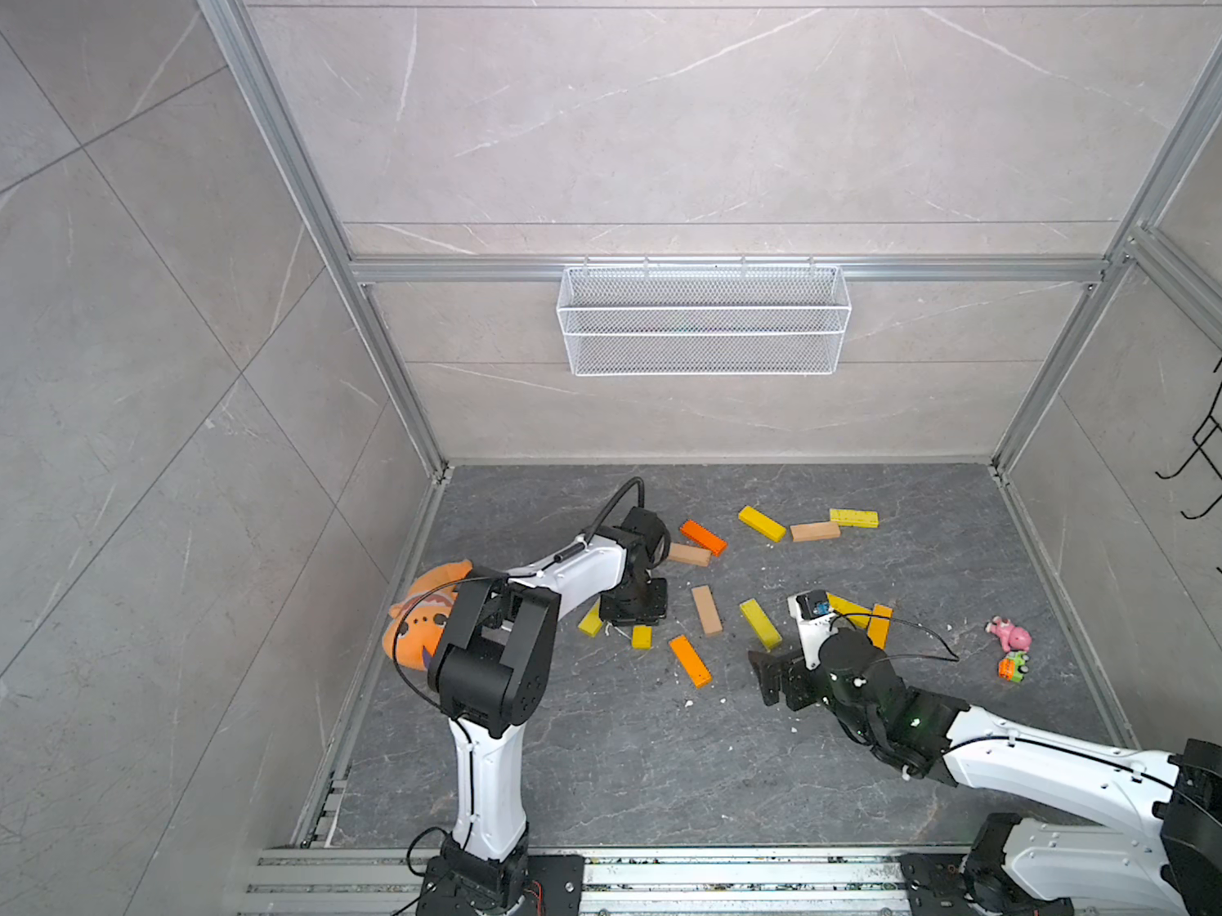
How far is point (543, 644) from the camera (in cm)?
54.0
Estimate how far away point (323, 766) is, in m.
0.901
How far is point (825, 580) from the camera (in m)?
1.054
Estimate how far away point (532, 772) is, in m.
0.845
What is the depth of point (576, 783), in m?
0.837
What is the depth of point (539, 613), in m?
0.537
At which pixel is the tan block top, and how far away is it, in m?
(822, 529), 1.120 m
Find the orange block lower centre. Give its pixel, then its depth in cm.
(695, 667), 93.7 cm
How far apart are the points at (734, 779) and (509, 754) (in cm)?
37.2
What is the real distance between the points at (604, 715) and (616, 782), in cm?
9.9
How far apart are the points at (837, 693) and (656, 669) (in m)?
0.367
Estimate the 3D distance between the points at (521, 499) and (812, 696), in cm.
70.1
